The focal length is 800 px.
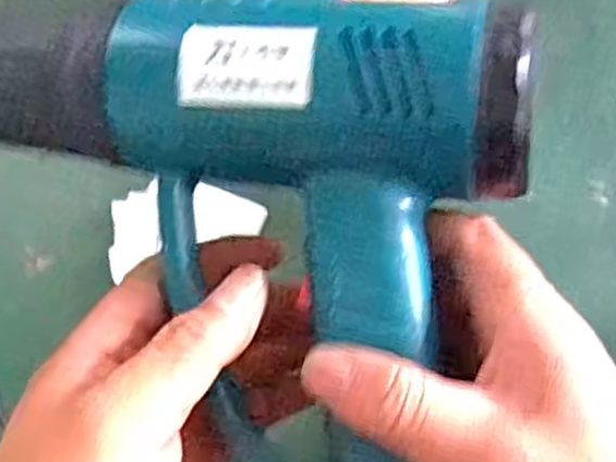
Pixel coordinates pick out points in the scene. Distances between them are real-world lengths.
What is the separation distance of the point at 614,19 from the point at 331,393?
66.6cm

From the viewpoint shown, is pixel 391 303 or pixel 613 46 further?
pixel 613 46

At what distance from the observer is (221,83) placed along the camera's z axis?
0.908 ft

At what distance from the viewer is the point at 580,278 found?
0.730m

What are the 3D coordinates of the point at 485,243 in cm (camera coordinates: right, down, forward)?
(6.3, 0.4, 28.2)

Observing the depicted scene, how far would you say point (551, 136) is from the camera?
75.8 cm

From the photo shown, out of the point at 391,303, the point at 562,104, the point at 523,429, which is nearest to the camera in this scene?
the point at 523,429

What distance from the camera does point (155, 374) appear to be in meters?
0.265

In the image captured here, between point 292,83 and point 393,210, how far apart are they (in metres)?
0.057

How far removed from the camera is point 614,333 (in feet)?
2.342

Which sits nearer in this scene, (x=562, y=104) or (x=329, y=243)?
(x=329, y=243)

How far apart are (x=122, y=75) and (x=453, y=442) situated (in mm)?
171

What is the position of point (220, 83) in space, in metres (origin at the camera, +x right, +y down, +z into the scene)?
(-0.029, -0.050, 0.277)

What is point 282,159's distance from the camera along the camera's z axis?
29.5cm

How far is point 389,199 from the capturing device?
0.286 m

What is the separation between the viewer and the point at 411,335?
0.908 feet

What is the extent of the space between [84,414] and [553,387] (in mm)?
145

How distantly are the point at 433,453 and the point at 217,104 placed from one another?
0.448 feet

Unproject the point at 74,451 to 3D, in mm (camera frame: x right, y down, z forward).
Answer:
(-70, 67, 256)

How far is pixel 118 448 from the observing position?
25.7cm

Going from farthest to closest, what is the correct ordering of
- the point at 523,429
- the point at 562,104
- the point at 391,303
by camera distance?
the point at 562,104, the point at 391,303, the point at 523,429

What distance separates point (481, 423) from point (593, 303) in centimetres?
52.8
